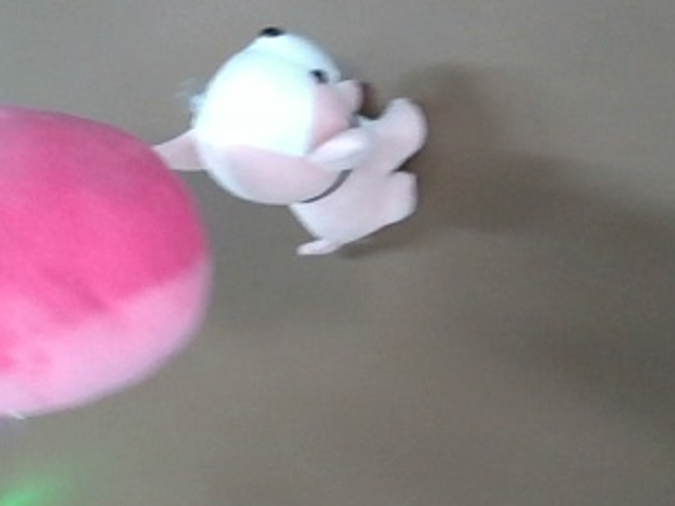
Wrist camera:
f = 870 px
- Tell me how far it is between pixel (651, 331) and the toy at (25, 261).
- 420 mm
- Can you tell me whether pixel (589, 351) or the toy at (25, 261) is closer to the camera?
- The toy at (25, 261)
- Which is at less depth: pixel (65, 253) or pixel (582, 103)?
- Pixel (65, 253)
